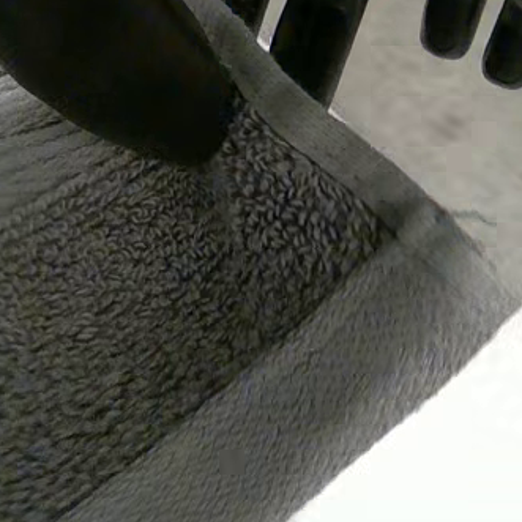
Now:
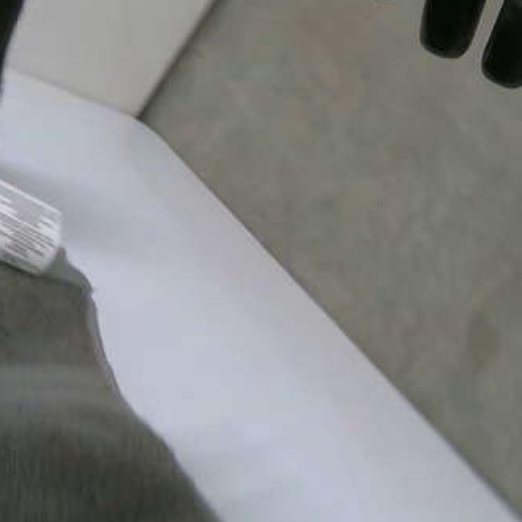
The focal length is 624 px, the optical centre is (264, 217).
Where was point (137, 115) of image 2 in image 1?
out of view
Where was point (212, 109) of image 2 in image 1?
out of view
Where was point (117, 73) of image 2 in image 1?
out of view
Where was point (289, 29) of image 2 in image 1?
out of view
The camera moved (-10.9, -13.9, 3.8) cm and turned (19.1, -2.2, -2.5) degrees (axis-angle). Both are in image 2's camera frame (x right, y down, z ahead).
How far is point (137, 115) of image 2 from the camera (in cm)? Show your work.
In image 1: out of view, so can't triangulate
Estimated depth ≈ 97.2 cm
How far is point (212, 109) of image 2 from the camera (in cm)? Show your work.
In image 1: out of view, so can't triangulate
Estimated depth ≈ 90.2 cm
